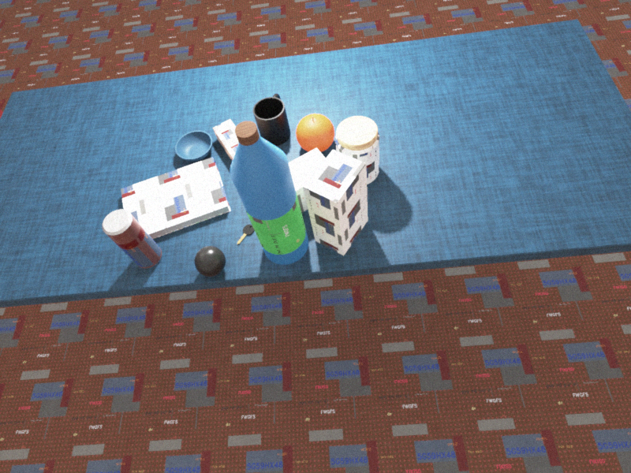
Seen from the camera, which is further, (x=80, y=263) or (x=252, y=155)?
(x=80, y=263)

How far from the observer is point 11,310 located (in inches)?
64.76

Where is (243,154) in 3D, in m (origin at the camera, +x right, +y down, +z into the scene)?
(-0.099, -0.113, 0.607)

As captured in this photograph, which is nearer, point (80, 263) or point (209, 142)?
point (80, 263)

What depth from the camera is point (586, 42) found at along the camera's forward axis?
103.8cm

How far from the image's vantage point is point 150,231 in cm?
88.2

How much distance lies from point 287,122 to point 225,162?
162 mm

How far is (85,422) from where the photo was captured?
1404 mm

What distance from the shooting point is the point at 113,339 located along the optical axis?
5.045ft

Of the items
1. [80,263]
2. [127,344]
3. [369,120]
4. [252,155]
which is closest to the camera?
[252,155]

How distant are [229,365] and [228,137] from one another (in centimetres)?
80.0

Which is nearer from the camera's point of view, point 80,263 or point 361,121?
point 361,121

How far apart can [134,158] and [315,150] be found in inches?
17.44

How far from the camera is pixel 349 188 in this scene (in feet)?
2.291

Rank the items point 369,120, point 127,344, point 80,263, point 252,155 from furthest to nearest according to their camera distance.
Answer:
point 127,344, point 80,263, point 369,120, point 252,155

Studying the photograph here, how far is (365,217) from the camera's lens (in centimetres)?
83.7

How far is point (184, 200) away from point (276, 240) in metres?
0.270

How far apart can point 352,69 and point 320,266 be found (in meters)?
0.539

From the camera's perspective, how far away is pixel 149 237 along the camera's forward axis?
0.824m

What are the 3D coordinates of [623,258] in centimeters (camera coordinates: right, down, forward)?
(102.4, 7.5, 147.3)

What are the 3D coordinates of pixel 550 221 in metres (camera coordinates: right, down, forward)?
(0.431, -0.028, 0.814)

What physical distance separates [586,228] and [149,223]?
2.715 feet

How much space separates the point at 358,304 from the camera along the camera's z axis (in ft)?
4.918
